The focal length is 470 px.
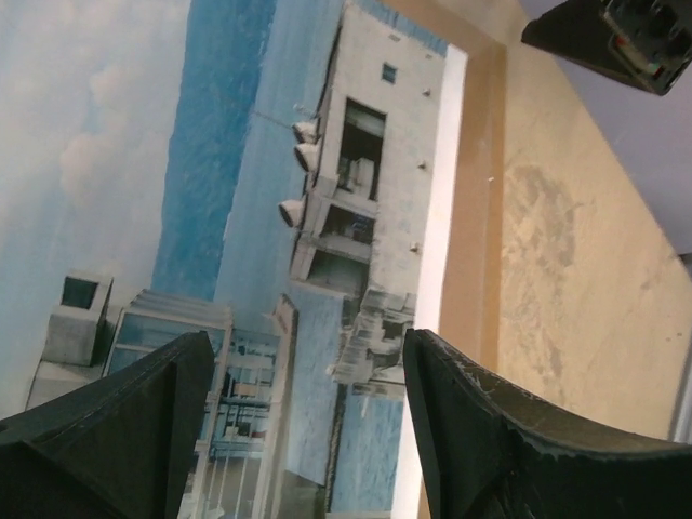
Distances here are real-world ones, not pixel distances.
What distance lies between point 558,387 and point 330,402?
0.537 feet

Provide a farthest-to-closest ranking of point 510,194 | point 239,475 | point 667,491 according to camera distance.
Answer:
1. point 510,194
2. point 239,475
3. point 667,491

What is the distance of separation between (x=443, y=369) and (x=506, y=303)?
161 mm

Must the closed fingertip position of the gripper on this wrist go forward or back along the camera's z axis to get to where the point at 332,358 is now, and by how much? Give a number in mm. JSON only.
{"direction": "forward", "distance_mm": 40}

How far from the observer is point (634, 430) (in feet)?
1.056

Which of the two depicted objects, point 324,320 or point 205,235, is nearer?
point 205,235

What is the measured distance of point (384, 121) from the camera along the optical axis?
217 mm

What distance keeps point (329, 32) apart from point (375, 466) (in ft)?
0.618

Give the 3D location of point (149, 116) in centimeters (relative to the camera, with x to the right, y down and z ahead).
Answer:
(-6.8, -5.0, 15.8)

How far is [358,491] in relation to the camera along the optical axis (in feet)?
0.615

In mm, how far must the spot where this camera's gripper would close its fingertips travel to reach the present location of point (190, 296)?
45

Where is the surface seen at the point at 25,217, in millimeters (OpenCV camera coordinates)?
(-96, -12, 134)

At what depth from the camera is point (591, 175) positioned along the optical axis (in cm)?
32.9

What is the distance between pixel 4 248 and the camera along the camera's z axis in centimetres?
13.1

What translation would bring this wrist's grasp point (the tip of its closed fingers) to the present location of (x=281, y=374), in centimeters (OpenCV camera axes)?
(-1.2, 1.7, 2.7)

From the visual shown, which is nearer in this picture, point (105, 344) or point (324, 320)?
point (105, 344)

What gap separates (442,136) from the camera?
23.8 centimetres

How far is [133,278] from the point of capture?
0.490 ft

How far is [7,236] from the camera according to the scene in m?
0.131

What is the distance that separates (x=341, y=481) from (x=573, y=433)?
13.4 centimetres

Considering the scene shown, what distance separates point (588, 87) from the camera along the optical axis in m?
0.339

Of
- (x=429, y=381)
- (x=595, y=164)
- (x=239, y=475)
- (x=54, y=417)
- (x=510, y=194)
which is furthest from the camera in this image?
(x=595, y=164)

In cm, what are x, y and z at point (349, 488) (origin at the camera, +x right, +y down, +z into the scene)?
(0.1, 9.2, 18.5)

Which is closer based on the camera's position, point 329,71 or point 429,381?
point 429,381

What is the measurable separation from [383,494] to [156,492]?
0.119m

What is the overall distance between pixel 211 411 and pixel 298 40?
15.2cm

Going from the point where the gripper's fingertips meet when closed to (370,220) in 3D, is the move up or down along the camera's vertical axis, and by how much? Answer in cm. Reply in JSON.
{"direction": "up", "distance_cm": 4.4}
